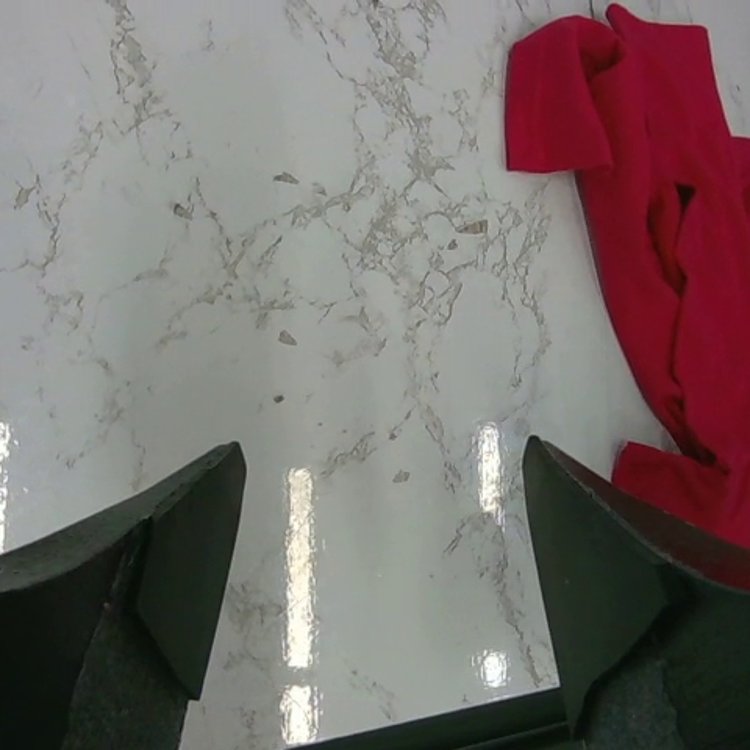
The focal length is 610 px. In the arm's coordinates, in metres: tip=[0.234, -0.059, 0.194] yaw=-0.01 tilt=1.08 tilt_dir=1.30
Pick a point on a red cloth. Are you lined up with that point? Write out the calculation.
Red cloth: at (713, 288)
Where the gripper would land if it went straight down: (229, 459)
Gap right in the image: about 0.371 m
Gap up in the image: about 0.133 m
Image right, in the arm's axes = (cos(yaw), sin(yaw)) = (cos(-0.01), sin(-0.01)) = (1.000, -0.010)
Image up, in the arm's axes = (-sin(yaw), cos(yaw)) = (0.010, 1.000)
Move = gap right * image right + gap up * image up = 0.371 * (1.000, -0.010) + 0.133 * (0.010, 1.000) = (0.372, 0.129) m
Goal = tip + move = (0.234, -0.059) + (0.372, 0.129) = (0.606, 0.070) m
Distance to move = sqrt(0.372^2 + 0.129^2) = 0.394 m
Lined up (within 0.02 m)? 0.394 >= 0.02, so no
